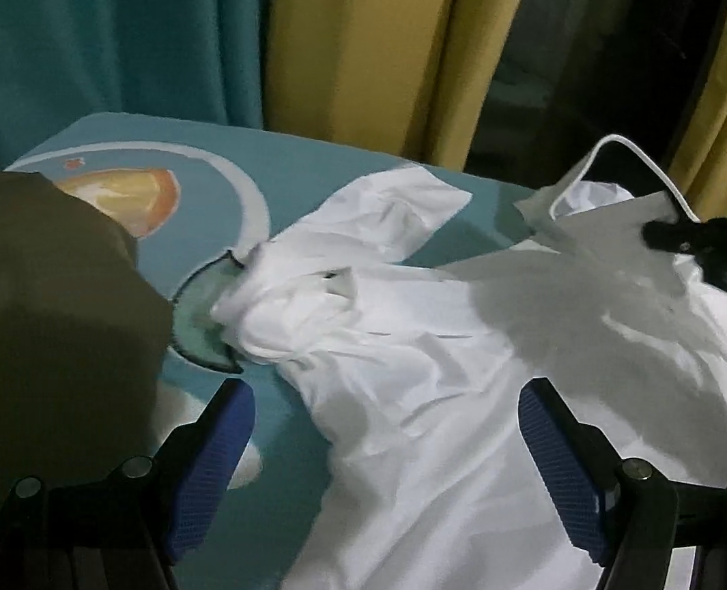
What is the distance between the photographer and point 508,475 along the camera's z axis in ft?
0.58

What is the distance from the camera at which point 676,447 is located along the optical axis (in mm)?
193

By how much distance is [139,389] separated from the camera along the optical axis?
5.84 inches

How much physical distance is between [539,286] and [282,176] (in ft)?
0.75

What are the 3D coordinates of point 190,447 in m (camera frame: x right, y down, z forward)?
(-0.036, 0.032, 0.079)

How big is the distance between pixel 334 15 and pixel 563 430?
18.41 inches

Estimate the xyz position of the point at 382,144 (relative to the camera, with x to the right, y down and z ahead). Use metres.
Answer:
(0.022, -0.184, 0.492)

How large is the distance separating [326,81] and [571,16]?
858mm

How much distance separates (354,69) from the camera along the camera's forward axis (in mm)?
432

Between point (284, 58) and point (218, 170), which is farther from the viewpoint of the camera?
point (284, 58)

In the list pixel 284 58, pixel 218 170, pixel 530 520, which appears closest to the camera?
pixel 530 520

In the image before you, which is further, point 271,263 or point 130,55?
point 130,55

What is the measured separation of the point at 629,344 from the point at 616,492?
0.24m

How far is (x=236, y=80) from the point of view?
0.41 m

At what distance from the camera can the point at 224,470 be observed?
0.292ft

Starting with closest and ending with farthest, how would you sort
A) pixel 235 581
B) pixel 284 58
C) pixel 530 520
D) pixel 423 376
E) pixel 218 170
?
pixel 235 581
pixel 530 520
pixel 423 376
pixel 218 170
pixel 284 58

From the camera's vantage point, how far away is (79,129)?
1.217 ft

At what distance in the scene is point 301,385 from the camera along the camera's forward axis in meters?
0.18

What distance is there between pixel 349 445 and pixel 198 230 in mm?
185

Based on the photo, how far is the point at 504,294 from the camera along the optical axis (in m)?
0.26

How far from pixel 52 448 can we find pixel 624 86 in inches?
49.20

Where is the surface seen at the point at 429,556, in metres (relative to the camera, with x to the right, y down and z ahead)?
(0.025, 0.105, 0.144)

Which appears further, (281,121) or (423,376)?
(281,121)
